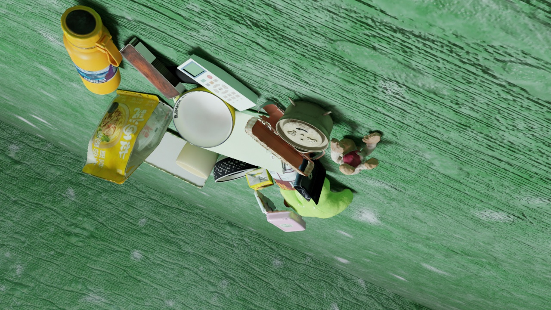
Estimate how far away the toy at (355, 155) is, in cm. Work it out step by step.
Opposite edges: (330, 141), (379, 141)
Real size ≈ 8.6 cm
Size in pixels = 379 − 330 = 49 px
Focal length ≈ 390 px
Depth = focal length × real size / size in pixels = 390 × 8.6 / 49 = 68.4 cm
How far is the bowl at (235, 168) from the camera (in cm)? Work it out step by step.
Opposite edges: (213, 176), (258, 166)
Real size ≈ 12.2 cm
Size in pixels = √((258 − 213)² + (176 − 166)²) = 46 px
Depth = focal length × real size / size in pixels = 390 × 12.2 / 46 = 103.4 cm
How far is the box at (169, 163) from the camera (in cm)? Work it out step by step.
Opposite edges: (149, 155), (205, 183)
Real size ≈ 18.5 cm
Size in pixels = √((205 − 149)² + (183 − 155)²) = 63 px
Depth = focal length × real size / size in pixels = 390 × 18.5 / 63 = 114.5 cm
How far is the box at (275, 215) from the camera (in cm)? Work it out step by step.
Opposite edges: (255, 196), (305, 227)
Real size ≈ 16.9 cm
Size in pixels = √((305 − 255)² + (227 − 196)²) = 59 px
Depth = focal length × real size / size in pixels = 390 × 16.9 / 59 = 111.7 cm
